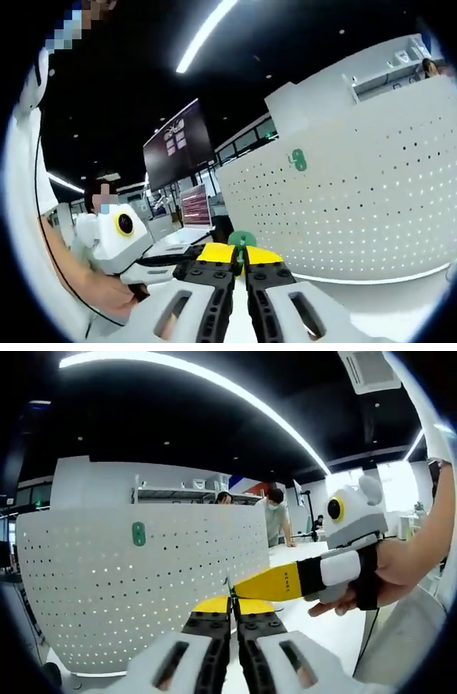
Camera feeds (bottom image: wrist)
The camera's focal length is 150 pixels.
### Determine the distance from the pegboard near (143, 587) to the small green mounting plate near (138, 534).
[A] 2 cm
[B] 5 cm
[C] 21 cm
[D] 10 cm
[D] 10 cm

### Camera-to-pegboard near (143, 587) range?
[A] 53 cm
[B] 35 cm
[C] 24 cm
[C] 24 cm

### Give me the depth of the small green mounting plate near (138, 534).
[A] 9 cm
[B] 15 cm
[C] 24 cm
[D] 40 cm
[C] 24 cm

